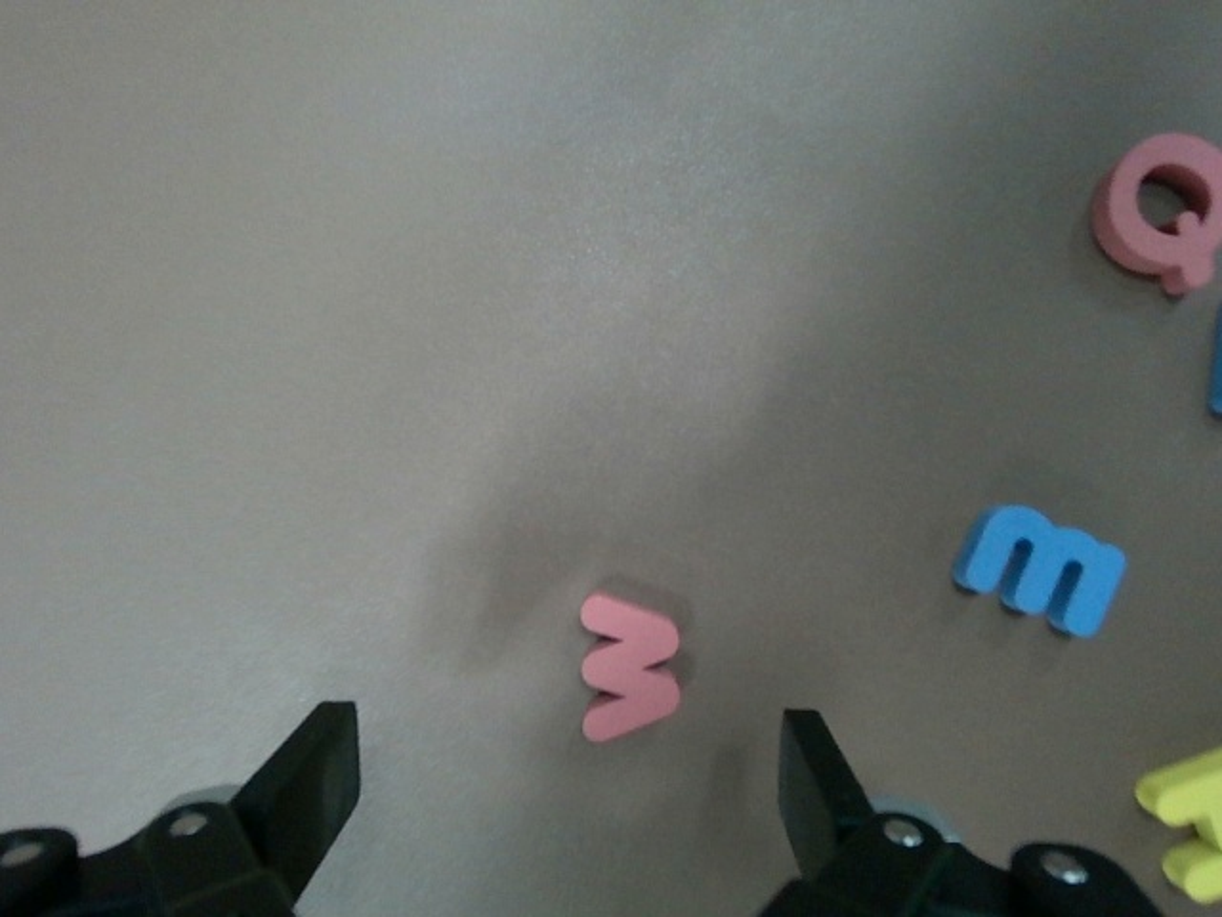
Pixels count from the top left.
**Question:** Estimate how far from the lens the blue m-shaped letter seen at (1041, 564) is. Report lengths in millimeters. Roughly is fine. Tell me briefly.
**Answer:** That's 183 millimeters.

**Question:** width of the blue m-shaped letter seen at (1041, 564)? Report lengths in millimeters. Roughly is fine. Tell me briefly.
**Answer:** roughly 23 millimeters

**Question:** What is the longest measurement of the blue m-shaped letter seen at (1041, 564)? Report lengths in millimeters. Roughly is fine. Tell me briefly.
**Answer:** around 39 millimeters

